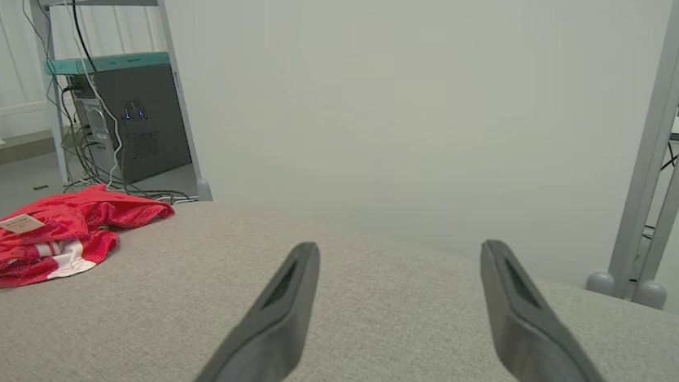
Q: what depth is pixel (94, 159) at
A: 1775 millimeters
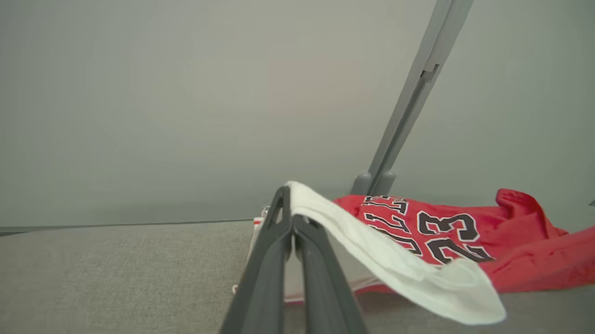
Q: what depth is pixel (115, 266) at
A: 197 millimeters
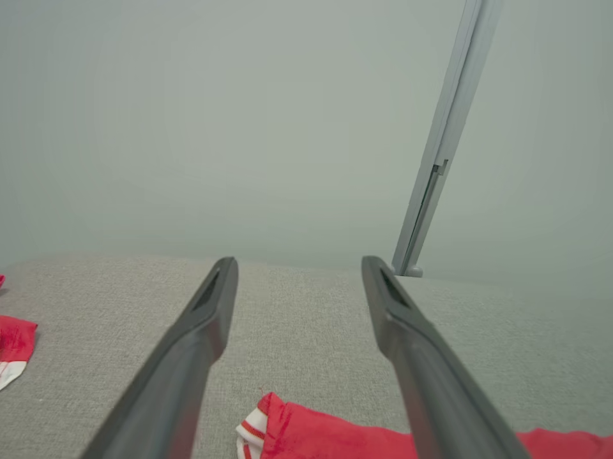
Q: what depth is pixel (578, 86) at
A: 628 millimeters
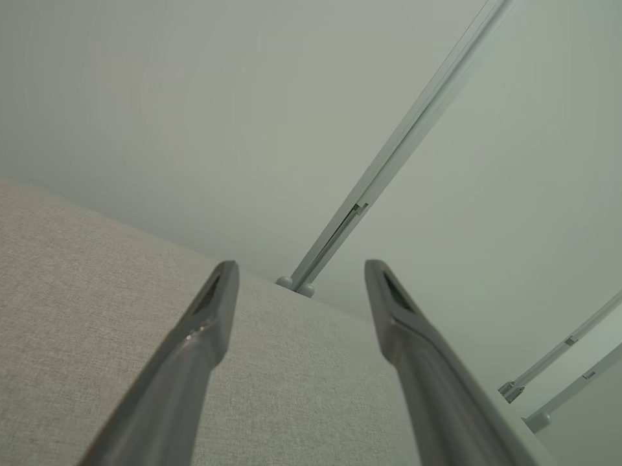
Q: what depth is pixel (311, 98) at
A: 642 millimeters
